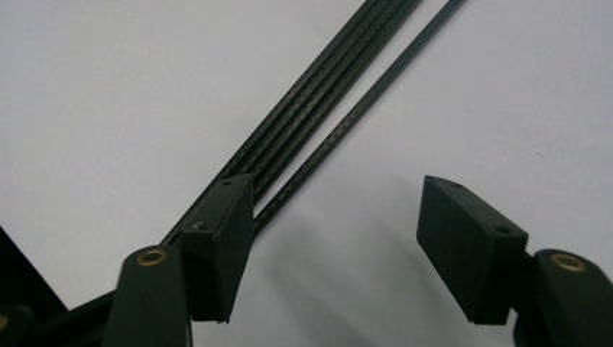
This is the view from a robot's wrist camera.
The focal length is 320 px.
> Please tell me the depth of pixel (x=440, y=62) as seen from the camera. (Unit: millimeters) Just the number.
152
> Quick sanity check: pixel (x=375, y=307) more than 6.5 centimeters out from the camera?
Yes.
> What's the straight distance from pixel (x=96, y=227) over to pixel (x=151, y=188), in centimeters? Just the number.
2.6
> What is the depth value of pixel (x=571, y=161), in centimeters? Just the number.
12.5
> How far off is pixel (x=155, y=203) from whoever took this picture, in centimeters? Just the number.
13.1
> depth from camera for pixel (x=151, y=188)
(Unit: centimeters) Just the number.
13.4
